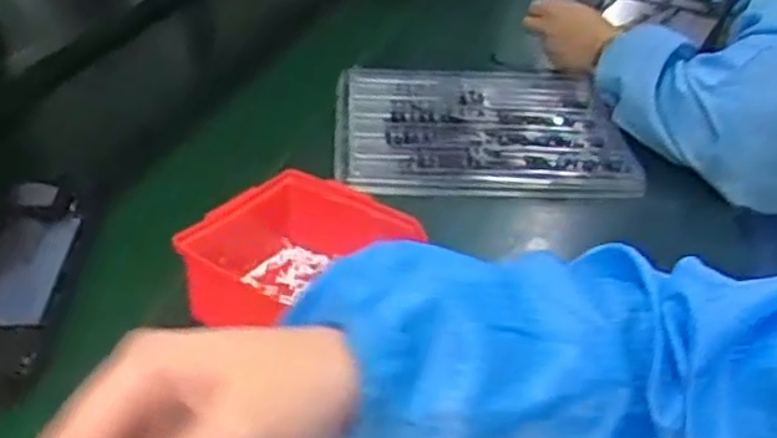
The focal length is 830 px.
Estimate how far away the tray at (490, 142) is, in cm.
81.3
